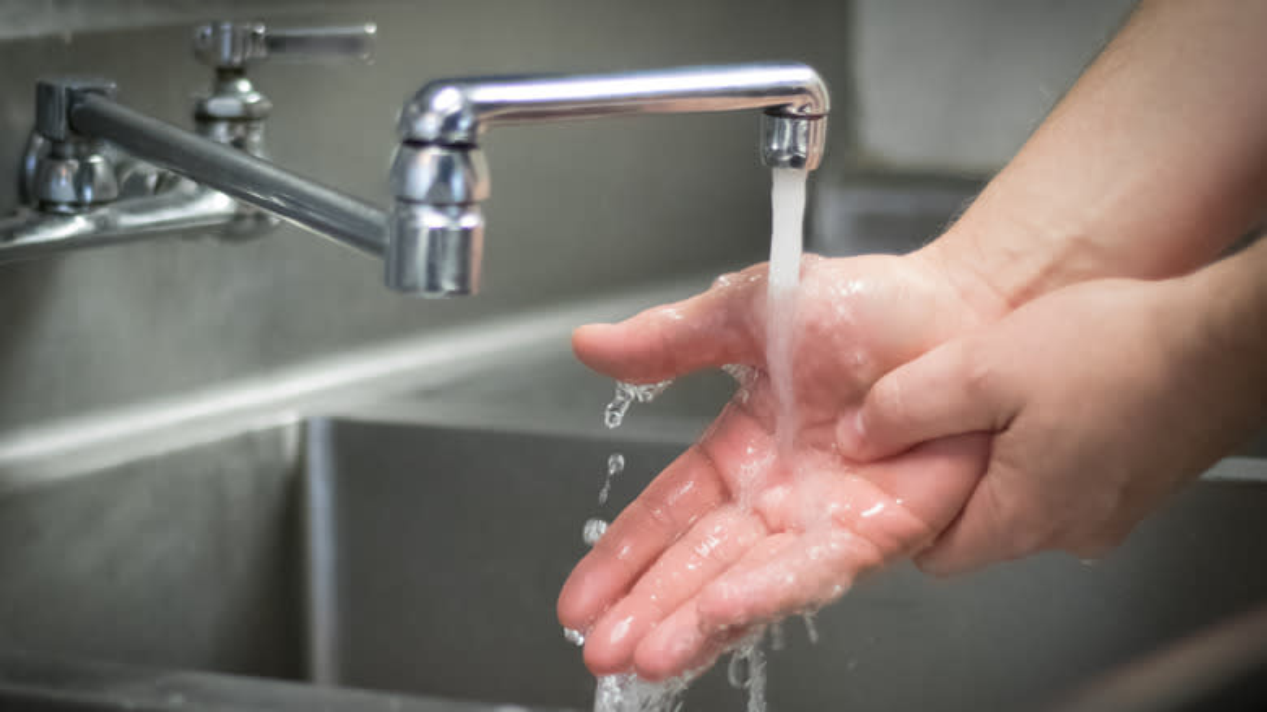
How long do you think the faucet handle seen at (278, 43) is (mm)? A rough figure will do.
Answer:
78 millimeters
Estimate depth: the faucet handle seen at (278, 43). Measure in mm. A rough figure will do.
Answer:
957 millimeters
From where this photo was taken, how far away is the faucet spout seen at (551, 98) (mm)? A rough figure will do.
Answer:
713 millimeters
